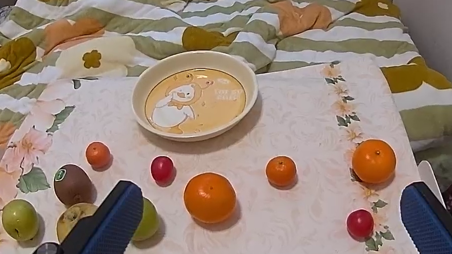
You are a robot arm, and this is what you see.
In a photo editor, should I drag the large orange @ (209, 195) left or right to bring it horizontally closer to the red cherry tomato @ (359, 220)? right
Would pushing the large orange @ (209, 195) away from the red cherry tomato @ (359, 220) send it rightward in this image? no
